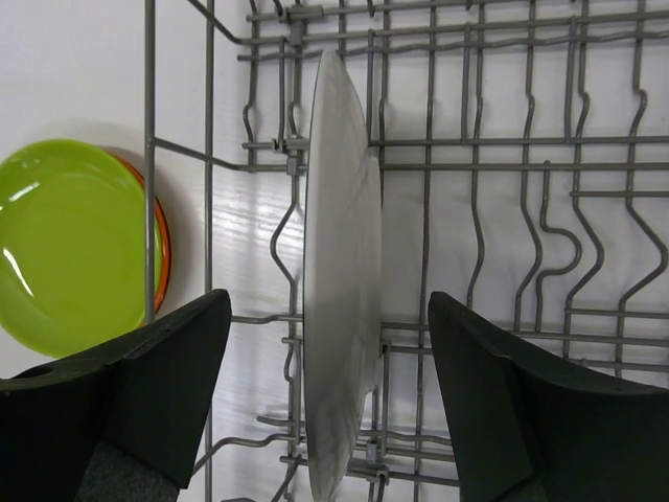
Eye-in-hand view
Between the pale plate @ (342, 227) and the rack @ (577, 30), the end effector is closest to the pale plate.
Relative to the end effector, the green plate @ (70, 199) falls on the left.
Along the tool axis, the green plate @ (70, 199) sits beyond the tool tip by 13.3 centimetres.
